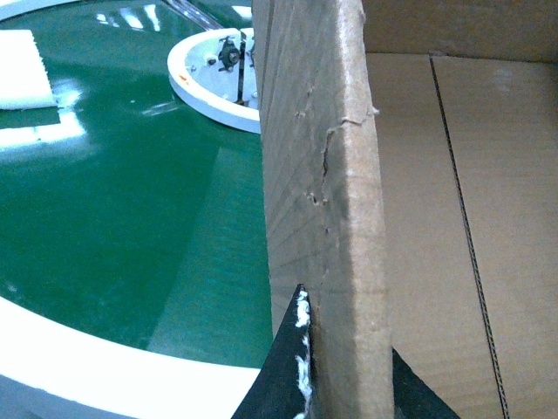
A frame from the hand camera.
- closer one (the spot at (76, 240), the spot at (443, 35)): spot at (443, 35)
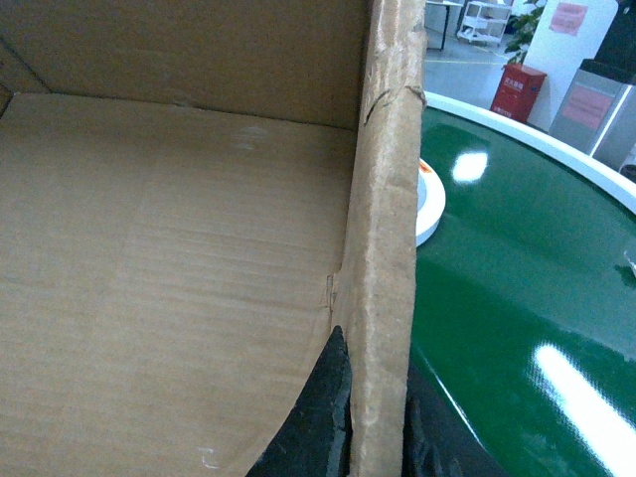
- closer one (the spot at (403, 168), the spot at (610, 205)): spot at (403, 168)
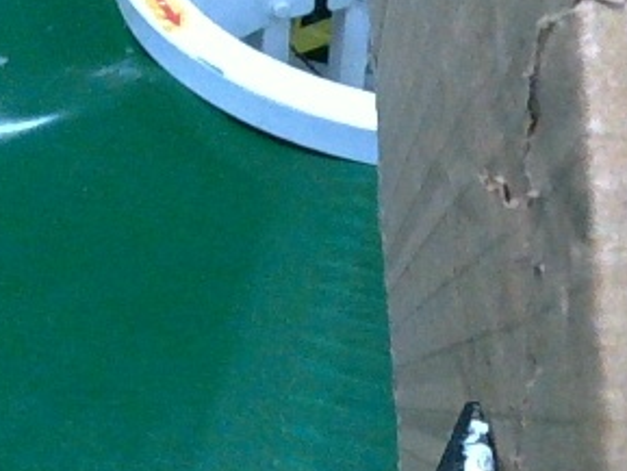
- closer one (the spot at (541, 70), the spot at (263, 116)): spot at (541, 70)
